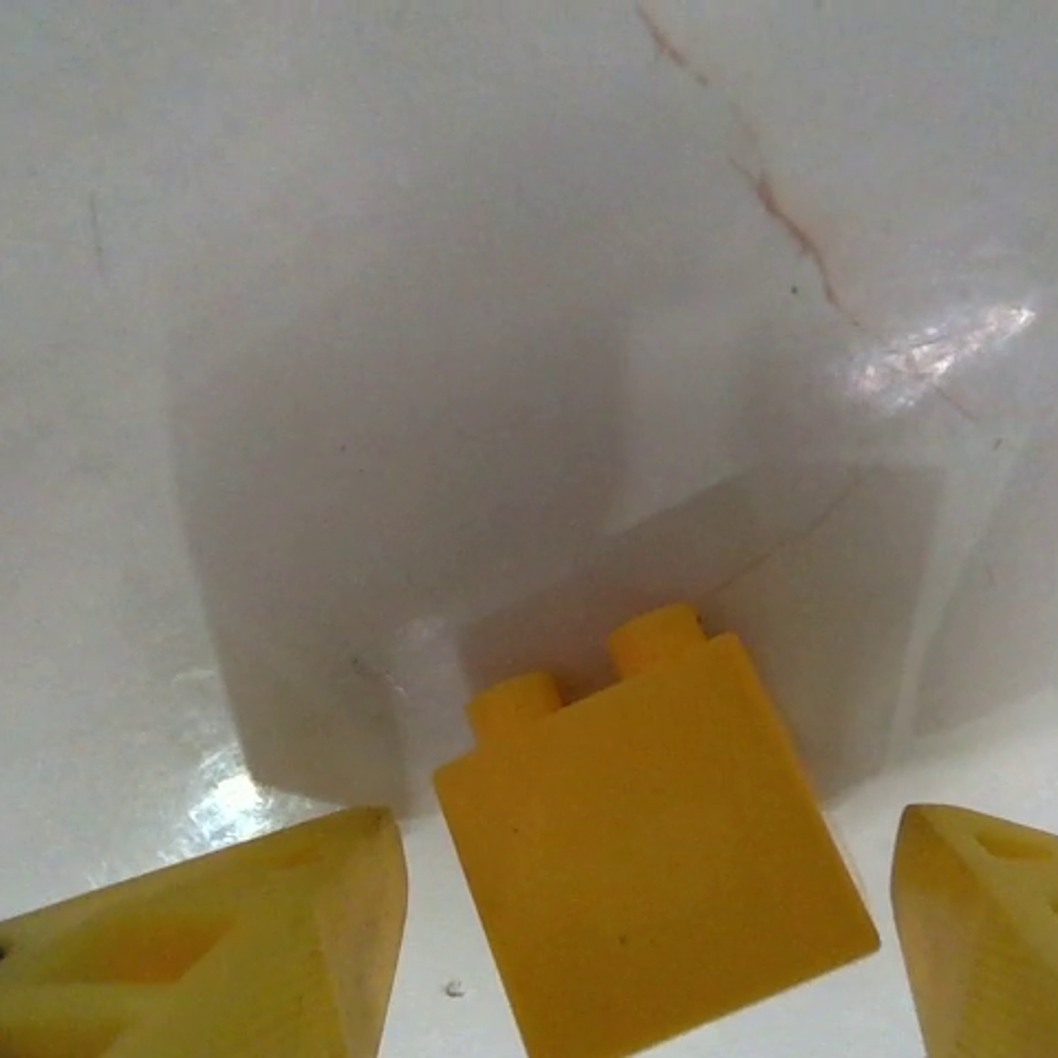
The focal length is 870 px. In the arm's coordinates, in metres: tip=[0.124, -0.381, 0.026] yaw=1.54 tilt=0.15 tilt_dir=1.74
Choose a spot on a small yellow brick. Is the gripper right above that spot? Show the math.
Small yellow brick: at (638, 827)
Where the gripper would land: (648, 850)
Error right in the image: about -0.002 m
Error up in the image: about 0.015 m
Image right, in the arm's axes = (cos(yaw), sin(yaw)) = (cos(1.54), sin(1.54)) = (0.031, 1.000)
Image up, in the arm's axes = (-sin(yaw), cos(yaw)) = (-1.000, 0.031)
Move = error right * image right + error up * image up = -0.002 * (0.031, 1.000) + 0.015 * (-1.000, 0.031) = (-0.015, -0.002) m
New position = tip + move = (0.124, -0.381) + (-0.015, -0.002) = (0.109, -0.383) m
Length of the move = sqrt((-0.015)^2 + (-0.002)^2) = 0.015 m
Lined up (within 0.02 m)? 0.015 < 0.02, so yes
